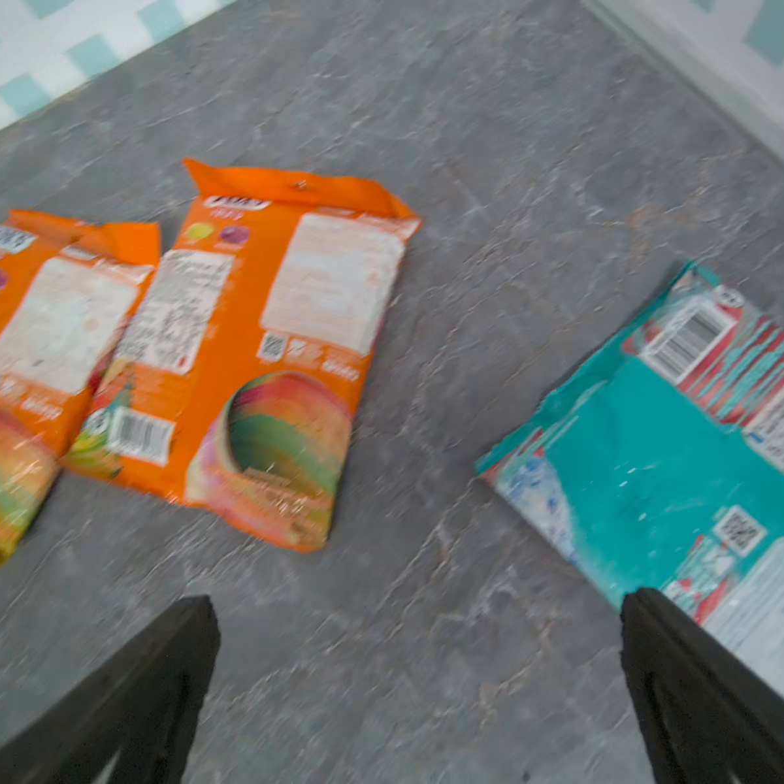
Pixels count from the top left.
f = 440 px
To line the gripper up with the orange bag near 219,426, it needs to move 91 millimetres to the left.
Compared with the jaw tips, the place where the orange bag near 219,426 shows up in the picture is higher.
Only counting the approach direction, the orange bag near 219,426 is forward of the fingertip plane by 106 millimetres.
